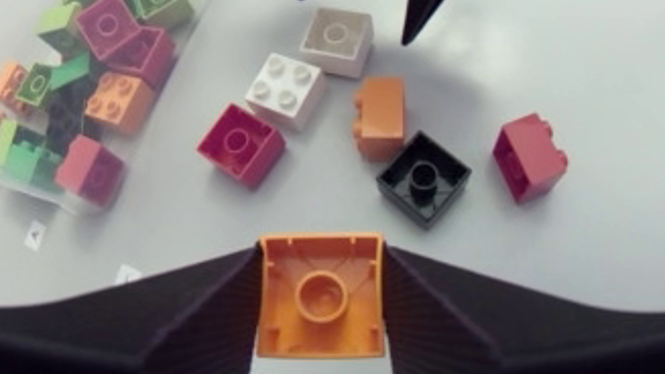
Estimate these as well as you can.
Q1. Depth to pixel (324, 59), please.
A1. about 0.237 m

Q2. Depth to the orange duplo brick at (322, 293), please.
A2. about 0.112 m

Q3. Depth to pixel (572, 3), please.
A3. about 0.245 m

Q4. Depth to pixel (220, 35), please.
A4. about 0.279 m

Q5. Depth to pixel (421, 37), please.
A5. about 0.254 m

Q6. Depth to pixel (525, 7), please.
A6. about 0.249 m

